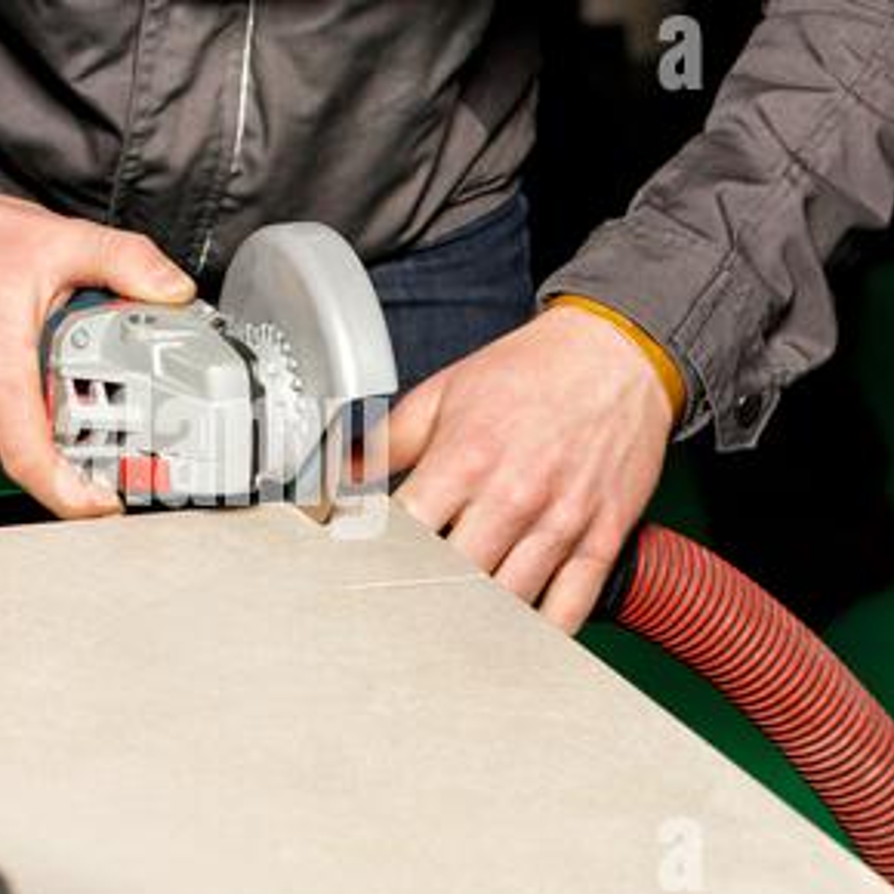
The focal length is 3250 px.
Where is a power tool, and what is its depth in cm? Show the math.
Position in the image: (226, 377)
Opposite edges: (57, 442), (383, 319)
Apparent size = sqrt((383 - 57)^2 + (442 - 319)^2) = 348 px
Real size ≈ 15.4 cm
Distance = focal length * real size / apparent size = 3250 * 15.4 / 348 = 143.8 cm
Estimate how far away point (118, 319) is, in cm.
146.0
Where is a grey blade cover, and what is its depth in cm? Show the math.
Position in the image: (315, 309)
Opposite edges: (257, 232), (383, 393)
Apparent size = sqrt((383 - 257)^2 + (393 - 232)^2) = 204 px
Real size ≈ 9.0 cm
Distance = focal length * real size / apparent size = 3250 * 9.0 / 204 = 143.4 cm
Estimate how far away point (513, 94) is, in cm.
188.0
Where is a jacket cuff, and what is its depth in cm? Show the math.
Position in the image: (685, 319)
Opposite edges: (605, 226), (772, 414)
Apparent size = sqrt((772 - 605)^2 + (414 - 226)^2) = 251 px
Real size ≈ 12.4 cm
Distance = focal length * real size / apparent size = 3250 * 12.4 / 251 = 160.6 cm
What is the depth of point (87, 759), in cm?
124.5
